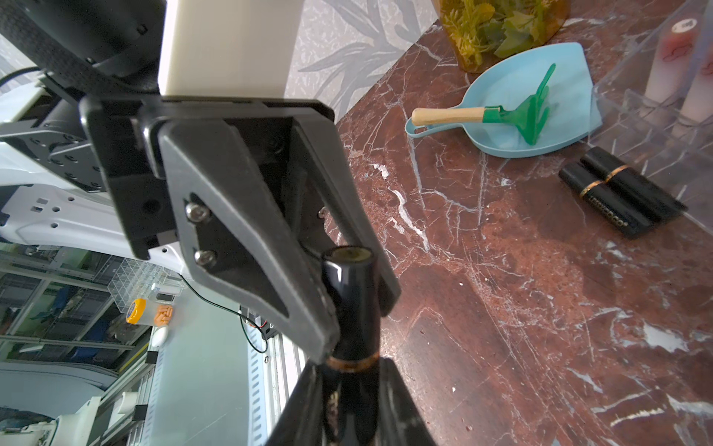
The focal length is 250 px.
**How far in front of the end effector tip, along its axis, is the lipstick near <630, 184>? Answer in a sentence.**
The lipstick near <630, 184> is 14.3 centimetres ahead.

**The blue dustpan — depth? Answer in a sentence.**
I'd say 33.9 centimetres.

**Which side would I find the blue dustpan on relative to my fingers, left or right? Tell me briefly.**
Right, no doubt.

